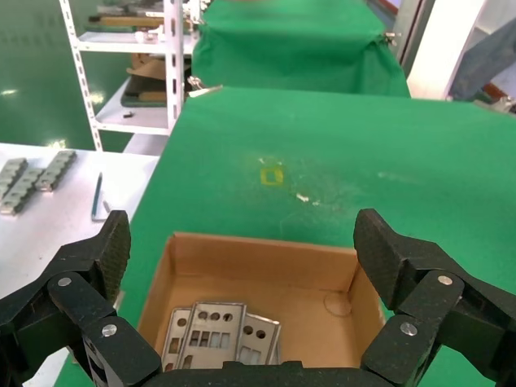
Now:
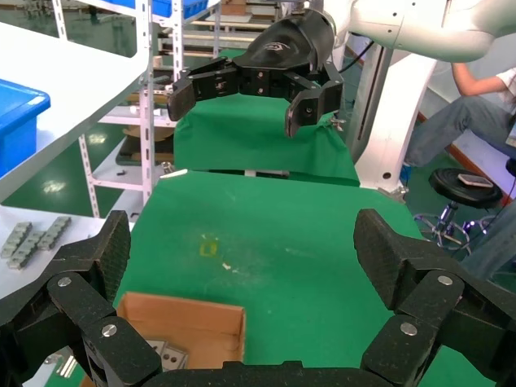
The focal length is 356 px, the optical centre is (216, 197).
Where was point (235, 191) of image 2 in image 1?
[292, 109]
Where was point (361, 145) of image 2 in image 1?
[403, 75]
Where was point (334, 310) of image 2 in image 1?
[473, 253]
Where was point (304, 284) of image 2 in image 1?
[419, 219]
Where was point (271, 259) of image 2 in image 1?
[362, 187]
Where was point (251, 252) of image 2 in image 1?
[331, 178]
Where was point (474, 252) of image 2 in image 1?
out of view
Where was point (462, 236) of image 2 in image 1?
hidden
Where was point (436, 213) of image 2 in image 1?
hidden
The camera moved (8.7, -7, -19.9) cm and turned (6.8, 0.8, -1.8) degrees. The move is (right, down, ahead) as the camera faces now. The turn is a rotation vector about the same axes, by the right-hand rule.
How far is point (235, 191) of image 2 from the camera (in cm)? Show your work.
Same point in image 1: (292, 109)
Lens distortion: small
With the camera's turn undone = (292, 109) rotated by (-6.8, -0.8, 1.8) degrees = (287, 155)
Disparity in x = 287 - 235 = 52 px
Pixels from centre = 287 - 216 = 71 px
Depth = (focal length * move right - pixels from centre * move ahead) / disparity = (356 * 8.7 - 71 * (-19.9)) / 52 = (3097.2 - (-1412.9)) / 52 = 4510.1 / 52 = 86.7 cm
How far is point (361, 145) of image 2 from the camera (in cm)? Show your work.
Same point in image 1: (403, 75)
Lens distortion: small
With the camera's turn undone = (403, 75) rotated by (-6.8, -0.8, 1.8) degrees = (394, 127)
Disparity in x = 394 - 361 = 33 px
Pixels from centre = 394 - 216 = 178 px
Depth = (focal length * move right - pixels from centre * move ahead) / disparity = (356 * 8.7 - 178 * (-19.9)) / 33 = (3097.2 - (-3542.2)) / 33 = 6639.4 / 33 = 201.2 cm
